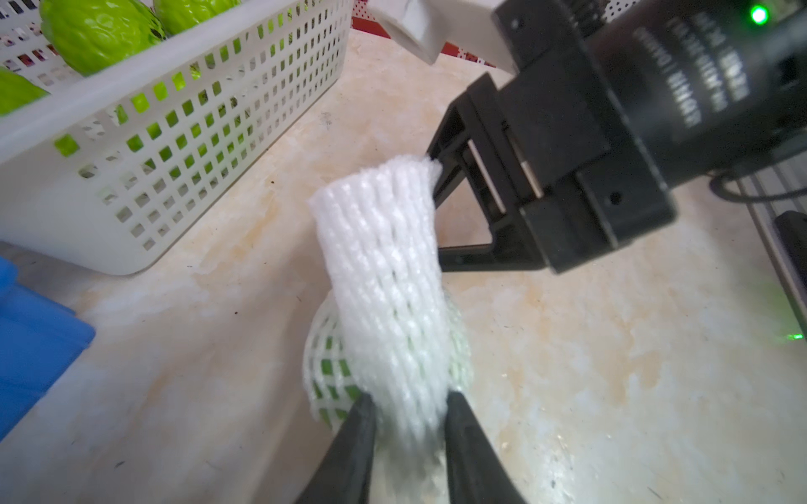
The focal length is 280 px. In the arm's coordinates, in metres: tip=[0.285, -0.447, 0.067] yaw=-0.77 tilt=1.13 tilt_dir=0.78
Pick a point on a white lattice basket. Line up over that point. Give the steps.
White lattice basket: pixel (107, 187)
Where the gripper would land: (408, 409)
Offset right in the picture ~ -0.135 m
Offset up in the picture ~ 0.078 m
Picture right, in the arm's axes = (cos(yaw), sin(yaw)) = (cos(-0.77), sin(-0.77)) = (0.718, -0.696)
Picture up, in the arm's axes = (-sin(yaw), cos(yaw)) = (0.696, 0.718)
Move = offset right * picture right + offset up * picture up = -0.135 * (0.718, -0.696) + 0.078 * (0.696, 0.718) = (-0.043, 0.150) m
Target = tip + move = (0.285, -0.447) + (-0.043, 0.150) = (0.242, -0.297) m
Distance to move = sqrt((-0.043)**2 + 0.150**2) = 0.156 m
Lined up before moving (within 0.02 m)? 0.156 >= 0.02, so no
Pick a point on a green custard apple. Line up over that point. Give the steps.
Green custard apple: pixel (96, 32)
Where the gripper would land: (408, 409)
Offset right in the picture ~ -0.231 m
Offset up in the picture ~ 0.226 m
Picture right, in the arm's axes = (cos(yaw), sin(yaw)) = (cos(-0.77), sin(-0.77)) = (0.718, -0.696)
Picture up, in the arm's axes = (-sin(yaw), cos(yaw)) = (0.696, 0.718)
Move = offset right * picture right + offset up * picture up = -0.231 * (0.718, -0.696) + 0.226 * (0.696, 0.718) = (-0.009, 0.323) m
Target = tip + move = (0.285, -0.447) + (-0.009, 0.323) = (0.276, -0.124) m
Distance to move = sqrt((-0.009)**2 + 0.323**2) = 0.323 m
Lined up before moving (within 0.02 m)? 0.323 >= 0.02, so no
